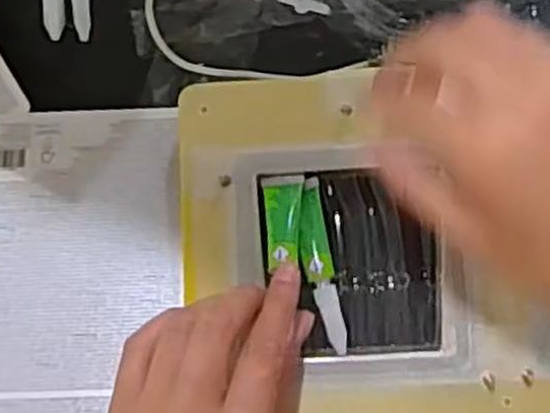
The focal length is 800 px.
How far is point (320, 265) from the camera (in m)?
0.369
